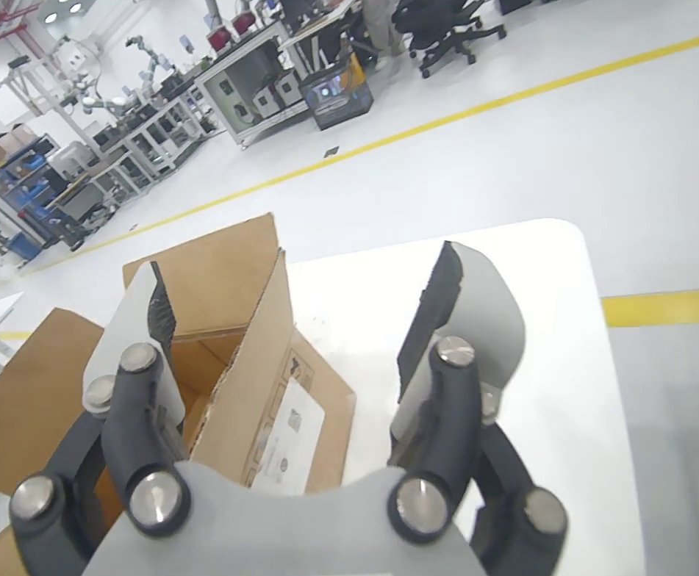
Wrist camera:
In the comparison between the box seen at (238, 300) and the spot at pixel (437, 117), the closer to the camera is the box seen at (238, 300).
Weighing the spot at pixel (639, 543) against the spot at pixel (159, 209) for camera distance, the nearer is the spot at pixel (639, 543).
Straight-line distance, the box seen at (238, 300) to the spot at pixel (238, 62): three hundred fifty-nine centimetres.
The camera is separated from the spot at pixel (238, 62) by three hundred eight centimetres.
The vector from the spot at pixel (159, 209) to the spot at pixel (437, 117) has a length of two hundred ninety-three centimetres.
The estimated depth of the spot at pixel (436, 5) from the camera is two hundred thirty centimetres.
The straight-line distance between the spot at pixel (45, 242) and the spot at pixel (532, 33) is five hundred seventy-five centimetres.
